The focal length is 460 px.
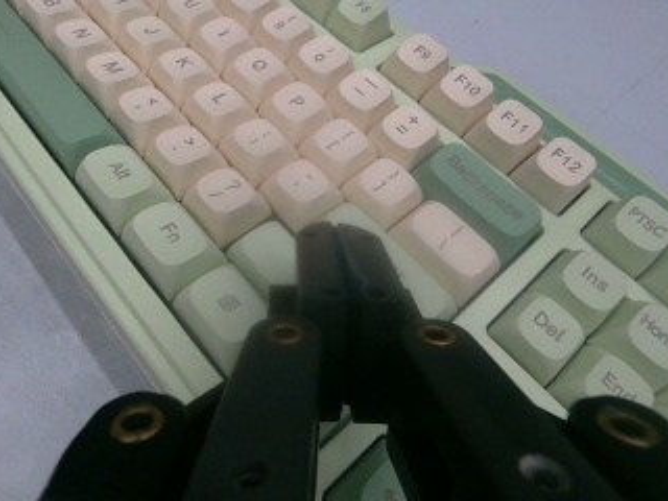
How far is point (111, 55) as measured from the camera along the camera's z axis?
133 millimetres

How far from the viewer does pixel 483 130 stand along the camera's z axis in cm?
14.3

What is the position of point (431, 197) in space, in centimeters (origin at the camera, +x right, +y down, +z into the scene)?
(2.7, -1.5, 13.2)

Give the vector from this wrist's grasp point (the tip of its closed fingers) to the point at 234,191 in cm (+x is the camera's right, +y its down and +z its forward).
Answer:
(-2.5, -2.2, 0.4)

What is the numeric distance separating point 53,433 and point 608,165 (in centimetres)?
17.8

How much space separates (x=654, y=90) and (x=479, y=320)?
0.206 m

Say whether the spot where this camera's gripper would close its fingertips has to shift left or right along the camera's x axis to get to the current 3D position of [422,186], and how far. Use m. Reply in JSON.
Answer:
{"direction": "right", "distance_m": 0.026}

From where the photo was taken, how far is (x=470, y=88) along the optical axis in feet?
0.482

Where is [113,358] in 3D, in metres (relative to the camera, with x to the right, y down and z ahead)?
(-0.059, 0.029, 0.116)

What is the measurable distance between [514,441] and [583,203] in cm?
11.1

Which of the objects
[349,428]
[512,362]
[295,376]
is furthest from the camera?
[512,362]

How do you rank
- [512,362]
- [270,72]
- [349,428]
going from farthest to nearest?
[270,72] → [512,362] → [349,428]

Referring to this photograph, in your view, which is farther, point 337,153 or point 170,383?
point 337,153

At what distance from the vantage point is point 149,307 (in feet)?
0.343

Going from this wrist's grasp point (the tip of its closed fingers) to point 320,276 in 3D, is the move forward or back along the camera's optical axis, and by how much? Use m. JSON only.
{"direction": "back", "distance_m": 0.030}

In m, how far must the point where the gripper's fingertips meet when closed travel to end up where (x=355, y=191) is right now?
0.028

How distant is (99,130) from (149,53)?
3.6 cm

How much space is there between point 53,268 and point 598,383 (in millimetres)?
145

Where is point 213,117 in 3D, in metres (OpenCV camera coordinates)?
(-0.035, -0.038, 0.129)

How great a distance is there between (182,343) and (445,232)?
7.2 cm

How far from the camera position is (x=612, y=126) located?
22.2 cm

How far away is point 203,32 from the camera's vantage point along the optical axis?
14.6 cm

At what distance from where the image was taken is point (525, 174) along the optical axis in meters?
0.140

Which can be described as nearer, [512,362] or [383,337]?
[383,337]

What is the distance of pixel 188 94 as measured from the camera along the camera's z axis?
134 mm

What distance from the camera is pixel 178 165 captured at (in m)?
0.117

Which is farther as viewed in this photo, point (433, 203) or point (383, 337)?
point (433, 203)
